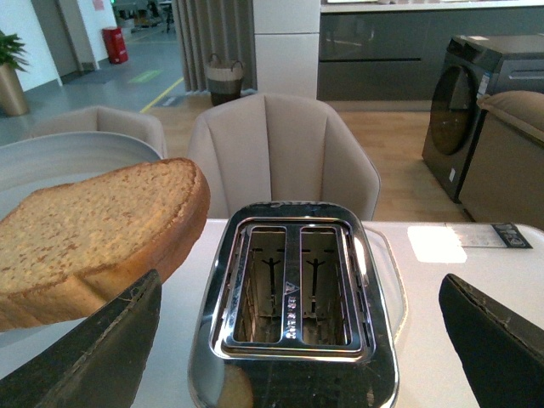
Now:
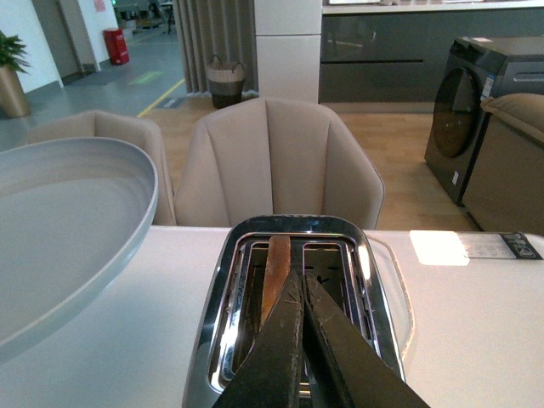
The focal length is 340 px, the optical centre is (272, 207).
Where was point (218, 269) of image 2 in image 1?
[219, 252]
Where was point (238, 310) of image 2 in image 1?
[239, 286]
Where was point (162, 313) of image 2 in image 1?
[165, 299]
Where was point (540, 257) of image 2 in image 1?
[529, 246]
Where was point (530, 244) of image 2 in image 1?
[521, 234]
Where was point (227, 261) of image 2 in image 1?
[228, 244]
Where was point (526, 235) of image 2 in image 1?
[517, 226]
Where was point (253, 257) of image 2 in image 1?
[253, 240]
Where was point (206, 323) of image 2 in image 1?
[209, 298]
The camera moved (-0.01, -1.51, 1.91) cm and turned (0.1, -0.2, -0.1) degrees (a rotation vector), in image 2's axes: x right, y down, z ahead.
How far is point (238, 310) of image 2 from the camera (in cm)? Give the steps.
Match in image 1: (239, 286)
Lens distortion: small
Corrected for the turn = (239, 286) rotated by (-0.1, 0.2, 0.1) degrees = (240, 287)
Parallax in y = 287 − 310 = -23 px
Pixels from centre = 287 − 207 = 80 px
Depth = (focal length × move down − pixels from centre × move ahead) ÷ parallax = (340 × (-1.51) − 80 × 1.91) ÷ (-23) = (-513.4 − 152.8) ÷ (-23) = -666.2 ÷ (-23) = 29.0 cm
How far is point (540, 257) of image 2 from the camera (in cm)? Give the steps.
Match in image 1: (529, 246)
Lens distortion: small
Corrected for the turn = (529, 246) rotated by (-0.1, 0.2, 0.1) degrees = (531, 247)
Parallax in y = 247 − 257 = -10 px
Pixels from centre = 247 − 207 = 40 px
Depth = (focal length × move down − pixels from centre × move ahead) ÷ parallax = (340 × (-1.51) − 40 × 1.91) ÷ (-10) = (-513.4 − 76.4) ÷ (-10) = -589.8 ÷ (-10) = 59.0 cm
